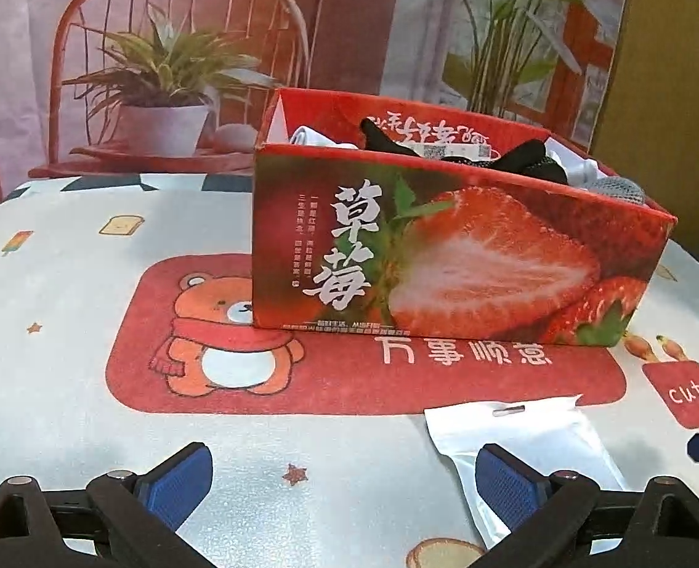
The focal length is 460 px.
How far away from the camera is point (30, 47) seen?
21.23 inches

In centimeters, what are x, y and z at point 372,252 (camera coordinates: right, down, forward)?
(1.4, -2.0, 28.9)

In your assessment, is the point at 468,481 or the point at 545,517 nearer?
the point at 545,517

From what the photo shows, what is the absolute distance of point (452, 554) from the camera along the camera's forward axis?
0.623 feet

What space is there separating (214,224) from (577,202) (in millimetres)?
333

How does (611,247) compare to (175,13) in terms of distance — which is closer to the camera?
(611,247)

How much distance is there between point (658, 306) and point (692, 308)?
0.239ft

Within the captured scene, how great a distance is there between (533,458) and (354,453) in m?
0.11

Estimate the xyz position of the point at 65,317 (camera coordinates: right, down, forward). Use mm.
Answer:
(-212, 19, 298)

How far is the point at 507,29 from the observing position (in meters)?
0.63

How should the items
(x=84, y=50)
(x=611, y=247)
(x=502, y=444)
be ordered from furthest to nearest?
(x=84, y=50) > (x=611, y=247) > (x=502, y=444)

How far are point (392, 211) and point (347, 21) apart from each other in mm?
489

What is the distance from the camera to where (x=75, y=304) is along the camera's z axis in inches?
12.33

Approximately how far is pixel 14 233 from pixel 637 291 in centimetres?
59.8

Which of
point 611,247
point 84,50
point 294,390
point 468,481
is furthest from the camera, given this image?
point 84,50

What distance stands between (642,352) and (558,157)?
0.731 ft

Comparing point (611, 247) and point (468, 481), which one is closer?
point (468, 481)

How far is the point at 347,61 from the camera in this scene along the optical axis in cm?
65.0

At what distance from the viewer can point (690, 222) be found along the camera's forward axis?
2.283 feet

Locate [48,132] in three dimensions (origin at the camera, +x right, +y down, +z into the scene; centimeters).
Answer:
(-49.8, -27.2, 62.6)

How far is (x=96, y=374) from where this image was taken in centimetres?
25.8

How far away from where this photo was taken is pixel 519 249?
0.29 metres

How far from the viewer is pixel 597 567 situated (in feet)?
0.18
